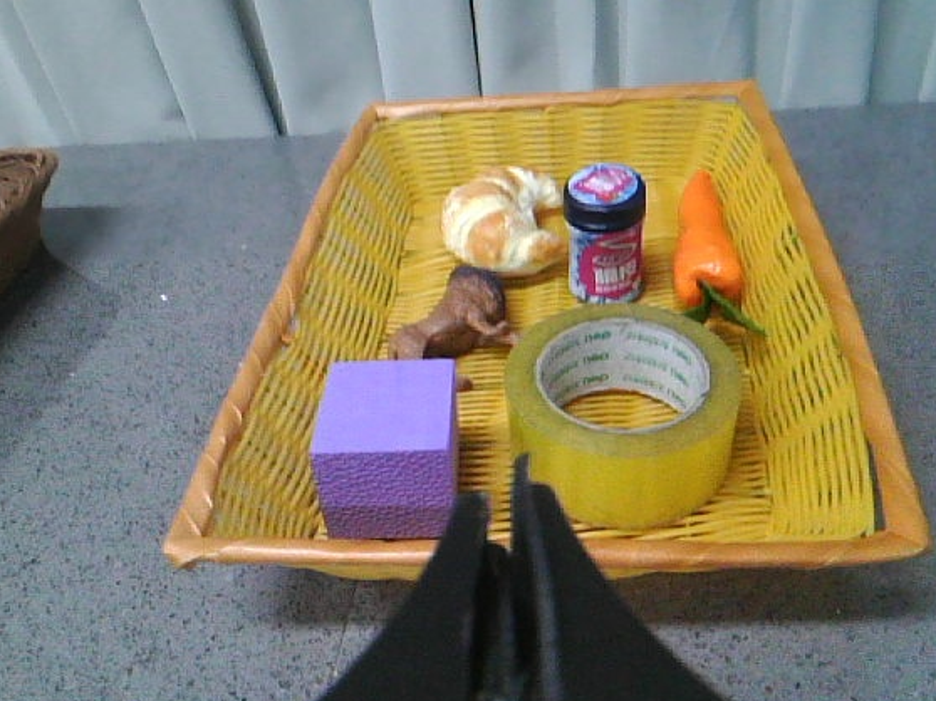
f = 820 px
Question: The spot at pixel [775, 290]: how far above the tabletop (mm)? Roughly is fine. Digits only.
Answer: 43

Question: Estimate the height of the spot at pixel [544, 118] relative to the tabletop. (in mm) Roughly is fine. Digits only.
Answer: 68

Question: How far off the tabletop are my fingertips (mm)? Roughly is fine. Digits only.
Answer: 222

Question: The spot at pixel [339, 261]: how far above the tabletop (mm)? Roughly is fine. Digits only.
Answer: 47

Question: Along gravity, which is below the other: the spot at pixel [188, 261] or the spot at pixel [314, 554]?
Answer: spot at pixel [188, 261]

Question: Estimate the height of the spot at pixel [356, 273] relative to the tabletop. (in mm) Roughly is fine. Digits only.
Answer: 35

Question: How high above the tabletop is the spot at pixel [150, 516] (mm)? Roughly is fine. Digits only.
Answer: 0

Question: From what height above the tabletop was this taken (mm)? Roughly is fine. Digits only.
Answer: 319

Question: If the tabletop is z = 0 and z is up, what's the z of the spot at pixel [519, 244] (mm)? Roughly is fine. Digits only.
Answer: 43

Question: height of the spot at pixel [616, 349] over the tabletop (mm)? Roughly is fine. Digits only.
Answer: 41

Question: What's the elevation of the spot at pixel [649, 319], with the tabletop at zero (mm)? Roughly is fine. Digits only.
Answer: 57

